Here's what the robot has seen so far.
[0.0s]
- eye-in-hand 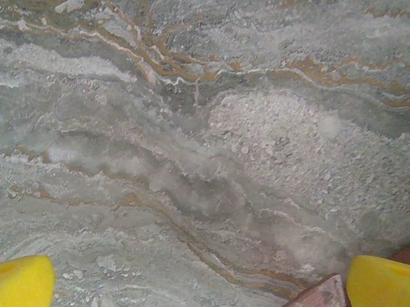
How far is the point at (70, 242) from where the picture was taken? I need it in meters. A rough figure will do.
roughly 0.15 meters
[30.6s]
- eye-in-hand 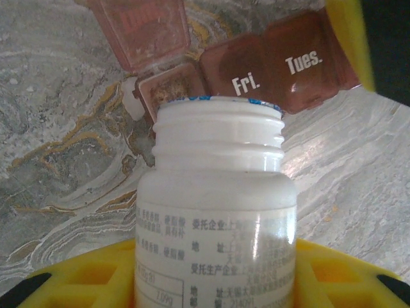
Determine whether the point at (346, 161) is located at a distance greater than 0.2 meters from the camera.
no
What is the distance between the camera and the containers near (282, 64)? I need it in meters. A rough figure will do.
roughly 0.11 meters
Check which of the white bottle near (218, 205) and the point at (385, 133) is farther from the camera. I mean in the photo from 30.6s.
the point at (385, 133)
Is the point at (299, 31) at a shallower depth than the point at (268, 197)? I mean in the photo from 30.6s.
no
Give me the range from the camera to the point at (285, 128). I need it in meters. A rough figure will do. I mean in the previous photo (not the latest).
roughly 0.16 meters
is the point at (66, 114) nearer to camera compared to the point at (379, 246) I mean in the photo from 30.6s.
yes
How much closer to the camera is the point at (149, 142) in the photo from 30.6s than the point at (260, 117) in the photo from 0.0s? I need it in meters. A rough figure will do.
0.04 meters
